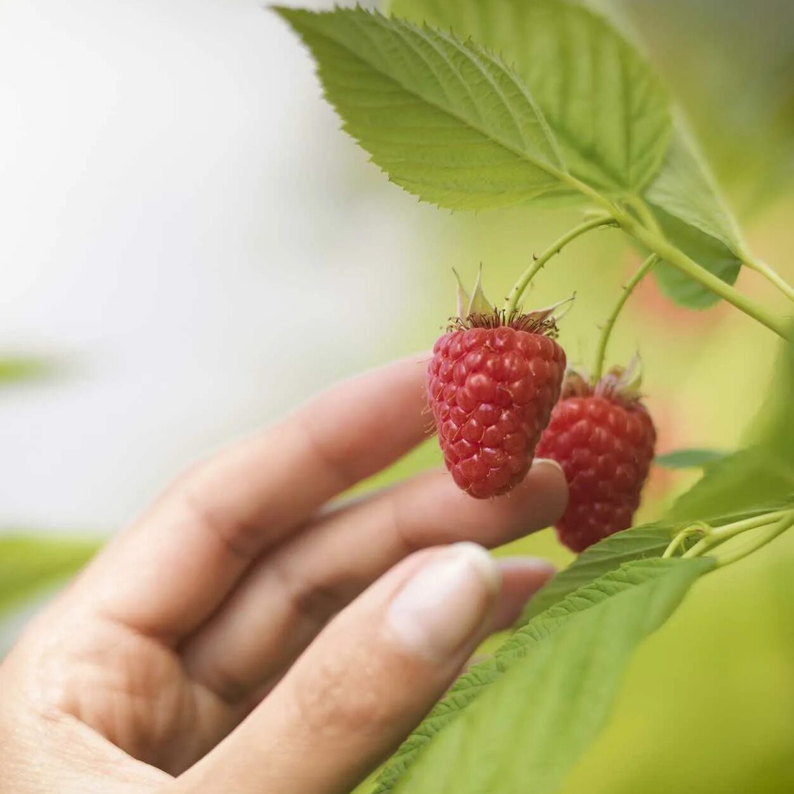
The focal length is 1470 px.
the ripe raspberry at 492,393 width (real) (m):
0.017
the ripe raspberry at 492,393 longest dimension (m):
0.025
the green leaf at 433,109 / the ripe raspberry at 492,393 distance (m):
0.038
